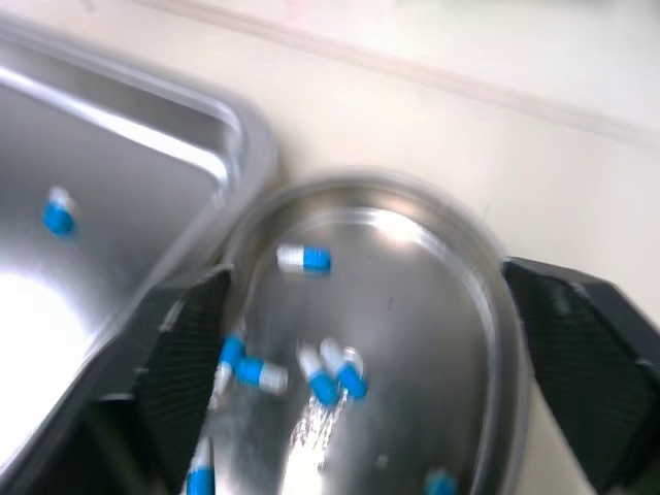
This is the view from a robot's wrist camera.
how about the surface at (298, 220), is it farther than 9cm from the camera Yes
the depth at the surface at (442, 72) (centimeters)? 24.0cm
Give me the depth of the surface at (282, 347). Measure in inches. 6.0in
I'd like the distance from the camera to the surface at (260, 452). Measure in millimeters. 133mm
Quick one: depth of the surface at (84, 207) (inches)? 7.5in
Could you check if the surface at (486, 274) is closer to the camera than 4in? No
